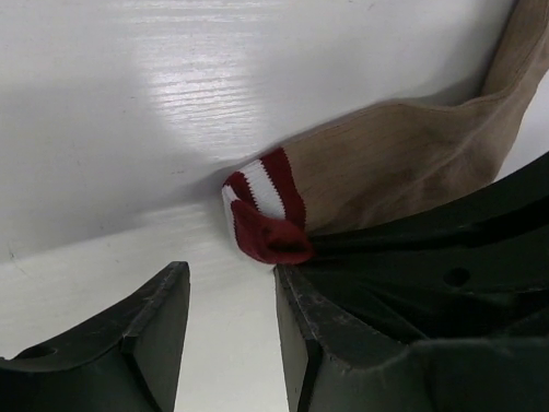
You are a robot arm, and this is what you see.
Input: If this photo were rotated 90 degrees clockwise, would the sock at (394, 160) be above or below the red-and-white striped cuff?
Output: Below.
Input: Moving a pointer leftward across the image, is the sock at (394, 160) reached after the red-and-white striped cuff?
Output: No.
